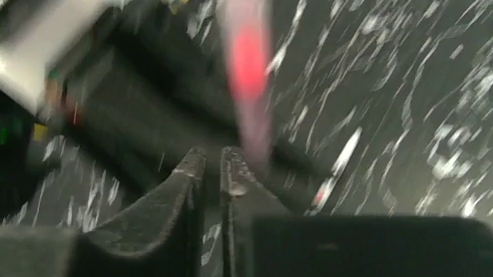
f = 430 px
gripper has to go right for the translucent pink pen?
yes
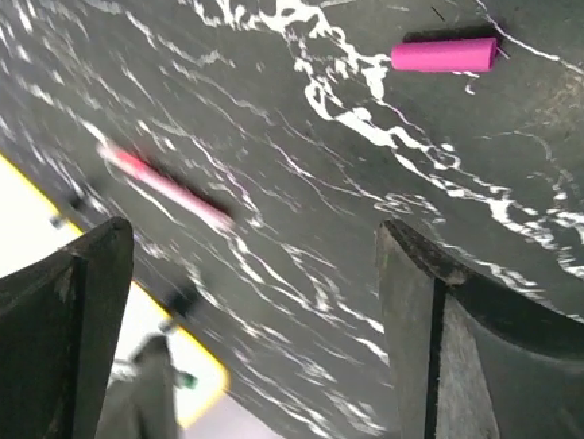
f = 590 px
gripper has to go right for the pink pen near x=116, y=157?
no
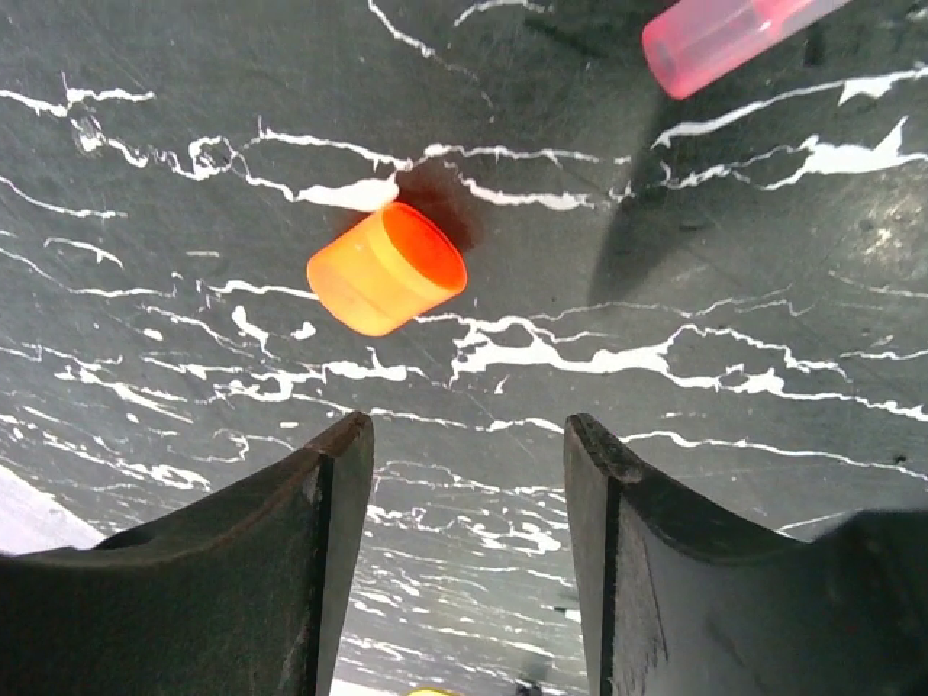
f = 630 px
gripper has to go right for the orange cap near x=387, y=271?
no
